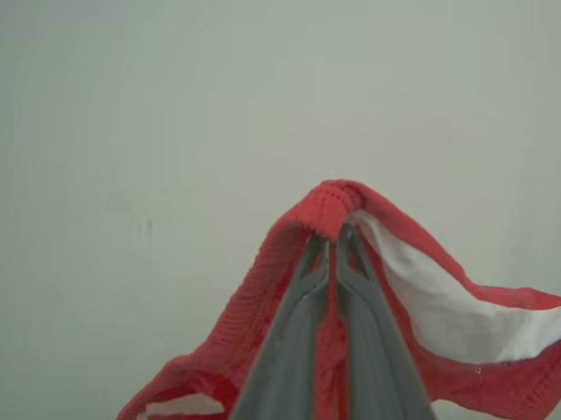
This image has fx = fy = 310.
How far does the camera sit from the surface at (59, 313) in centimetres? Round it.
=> roughly 41 cm
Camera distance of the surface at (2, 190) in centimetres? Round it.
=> roughly 38 cm
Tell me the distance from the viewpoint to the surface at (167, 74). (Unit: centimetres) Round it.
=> roughly 42 cm
